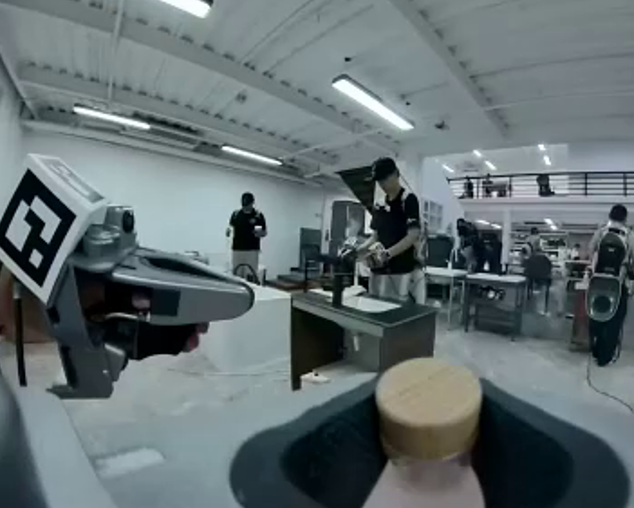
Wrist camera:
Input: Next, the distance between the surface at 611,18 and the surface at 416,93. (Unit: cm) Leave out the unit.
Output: 213.6
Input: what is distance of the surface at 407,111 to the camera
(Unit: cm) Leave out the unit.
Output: 318.2
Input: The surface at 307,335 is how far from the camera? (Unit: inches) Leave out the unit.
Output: 74.6
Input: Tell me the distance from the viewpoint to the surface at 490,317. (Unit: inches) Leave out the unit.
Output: 124.1
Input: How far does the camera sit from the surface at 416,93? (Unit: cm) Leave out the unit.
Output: 270.3
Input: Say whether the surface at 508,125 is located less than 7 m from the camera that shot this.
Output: Yes.
